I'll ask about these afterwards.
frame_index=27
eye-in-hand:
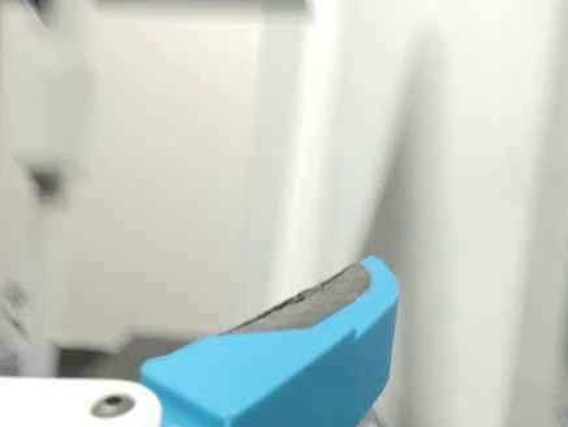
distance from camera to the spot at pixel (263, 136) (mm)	552
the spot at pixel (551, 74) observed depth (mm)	246
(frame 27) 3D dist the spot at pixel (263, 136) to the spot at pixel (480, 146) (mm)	298
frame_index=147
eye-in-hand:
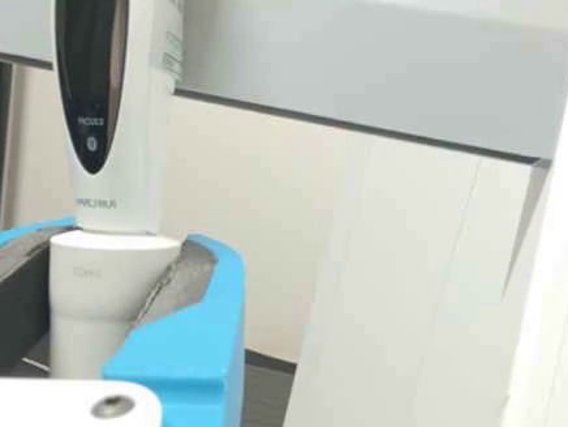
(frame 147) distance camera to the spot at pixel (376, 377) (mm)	369
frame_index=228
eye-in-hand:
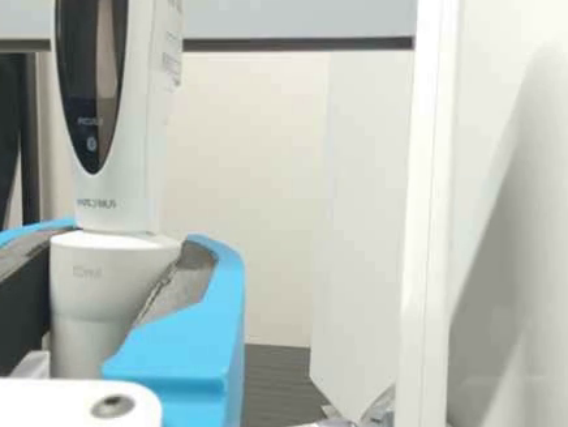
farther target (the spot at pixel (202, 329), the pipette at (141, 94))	pipette at (141, 94)
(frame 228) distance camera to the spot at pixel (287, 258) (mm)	1039
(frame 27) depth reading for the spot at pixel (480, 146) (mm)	282
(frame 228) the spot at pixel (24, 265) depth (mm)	110
